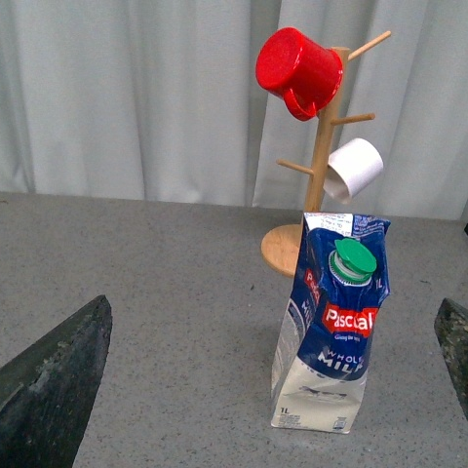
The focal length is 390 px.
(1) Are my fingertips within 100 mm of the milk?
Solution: no
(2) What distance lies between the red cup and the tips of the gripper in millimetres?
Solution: 349 mm
